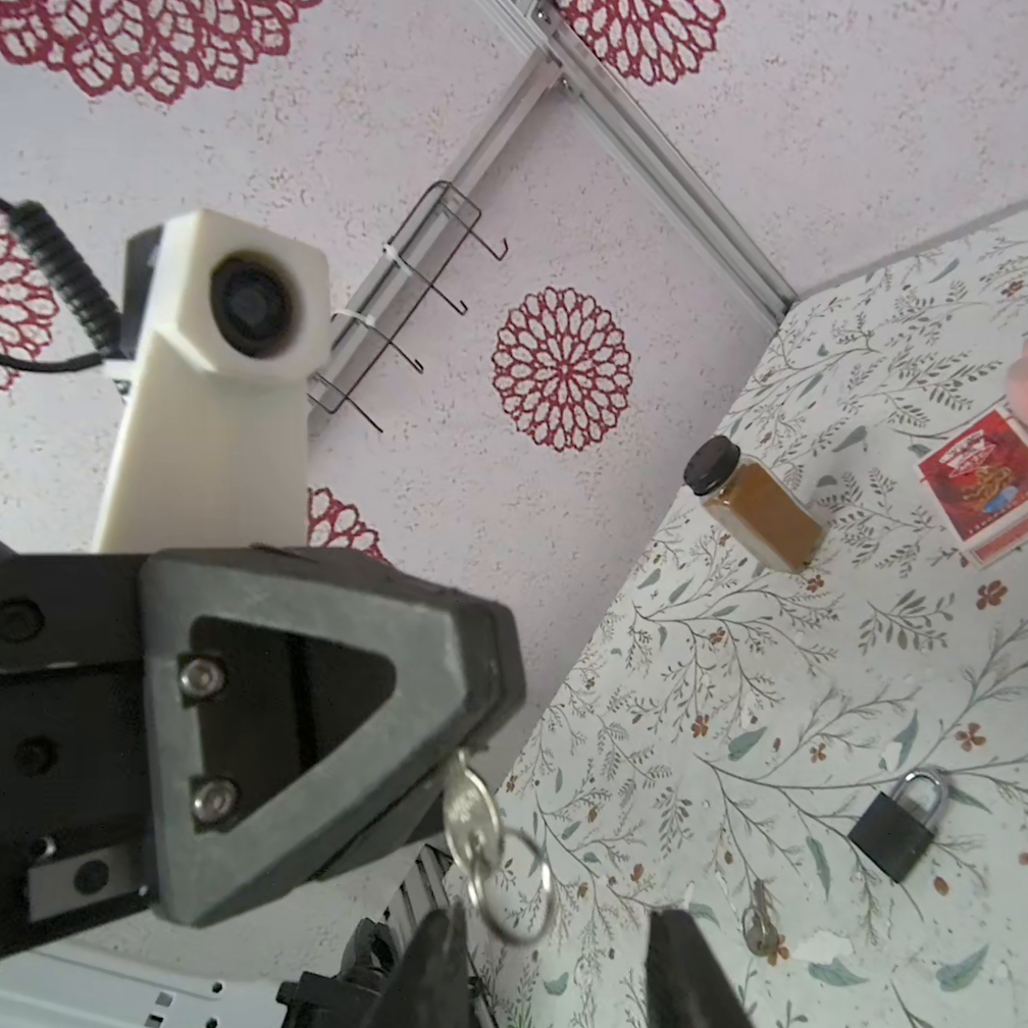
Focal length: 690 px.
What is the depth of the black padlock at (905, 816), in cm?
31.8
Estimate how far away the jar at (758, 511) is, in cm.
49.6
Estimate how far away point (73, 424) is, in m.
0.605
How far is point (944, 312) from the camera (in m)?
0.549
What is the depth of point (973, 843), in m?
0.307
